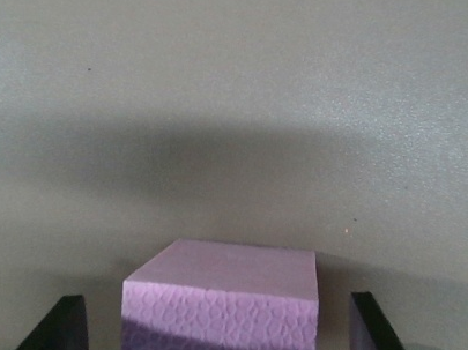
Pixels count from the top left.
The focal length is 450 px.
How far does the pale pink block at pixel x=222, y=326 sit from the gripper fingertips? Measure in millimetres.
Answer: 29 millimetres.
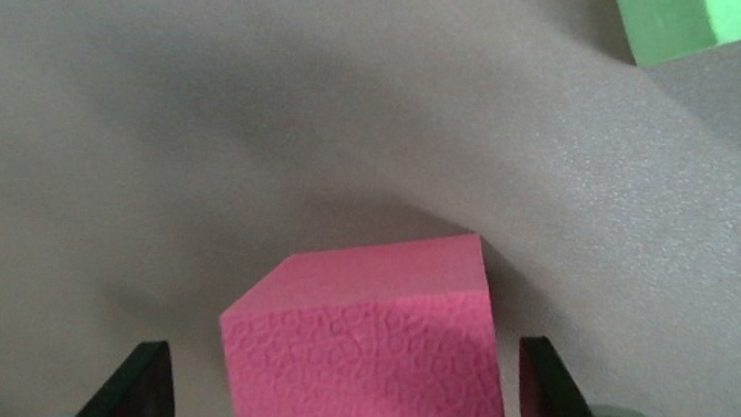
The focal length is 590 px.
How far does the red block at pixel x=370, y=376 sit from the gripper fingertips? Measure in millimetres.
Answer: 39 millimetres.
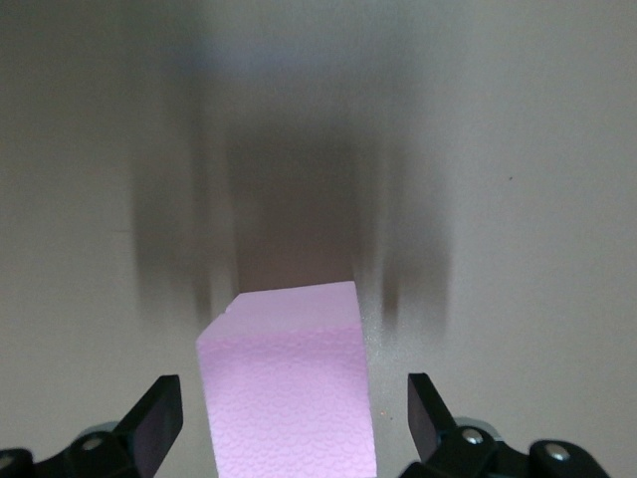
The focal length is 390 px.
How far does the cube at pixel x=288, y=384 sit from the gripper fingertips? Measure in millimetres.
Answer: 29 millimetres.
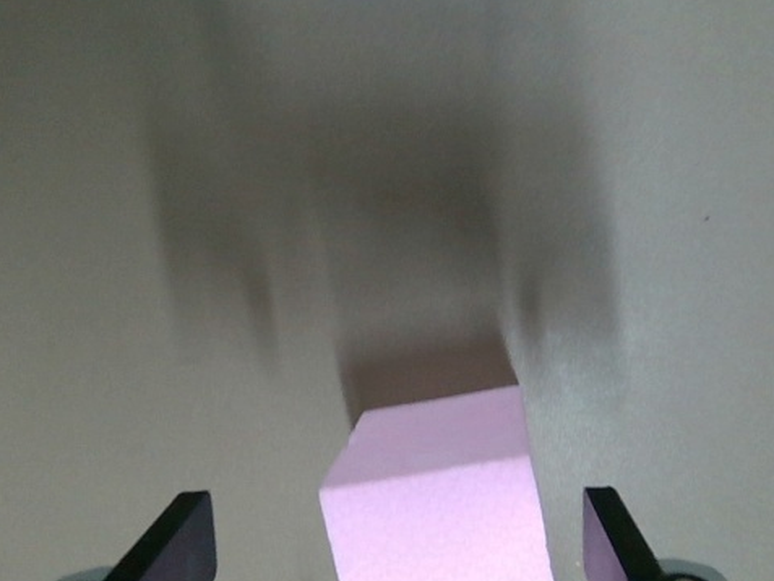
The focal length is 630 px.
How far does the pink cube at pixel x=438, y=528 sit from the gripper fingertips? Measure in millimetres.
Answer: 17 millimetres.
